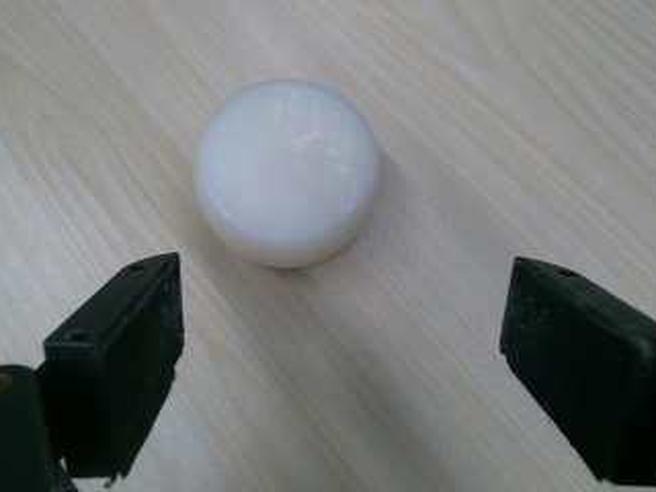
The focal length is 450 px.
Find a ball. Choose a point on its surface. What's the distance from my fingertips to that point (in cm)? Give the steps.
Where the fingertips would meet: pixel (333, 271), depth ≈ 11.2 cm
Ball: pixel (288, 173), depth ≈ 14.8 cm
Forward = object depth - fingertip depth = 14.8 - 11.2 = 3.6 cm
Right of the fingertips ≈ -1.2 cm
Down from the fingertips ≈ -3.1 cm
Straight-line distance = √(forward² + right² + down²) = √(3.6² + (-1.2)² + (-3.1)²) = 4.9 cm
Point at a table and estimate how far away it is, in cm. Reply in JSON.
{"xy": [499, 124], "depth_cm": 19.3}
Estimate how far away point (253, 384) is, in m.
0.167
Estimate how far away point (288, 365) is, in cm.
16.8
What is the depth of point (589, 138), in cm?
19.2
